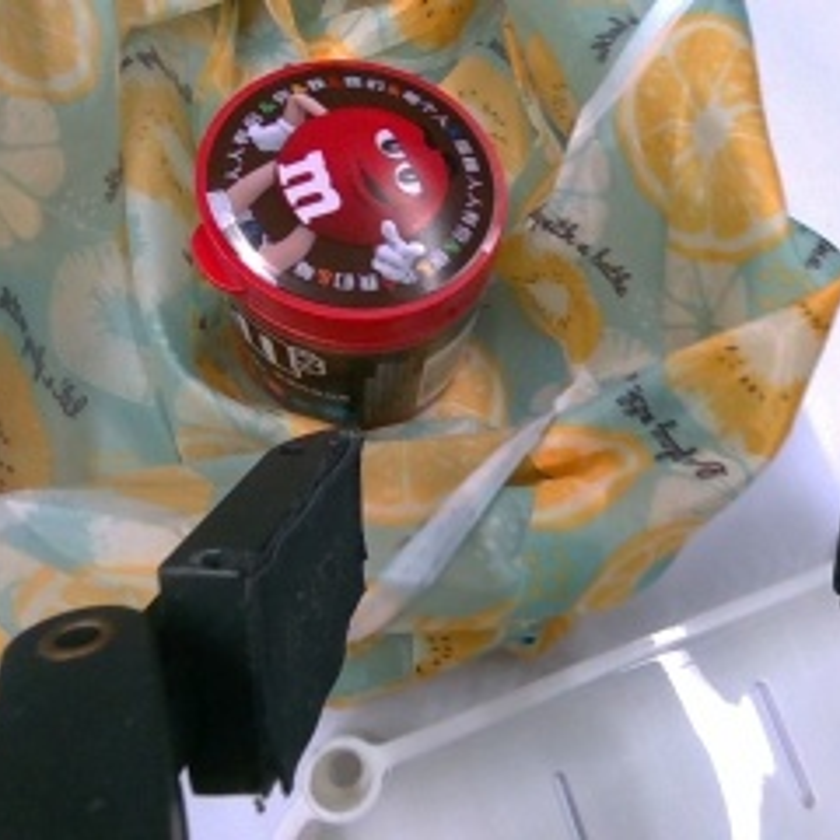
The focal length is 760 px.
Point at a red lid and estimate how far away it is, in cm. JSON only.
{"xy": [351, 169], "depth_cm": 15.7}
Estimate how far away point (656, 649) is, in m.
0.217
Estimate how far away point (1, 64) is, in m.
0.166
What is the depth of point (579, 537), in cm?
14.3
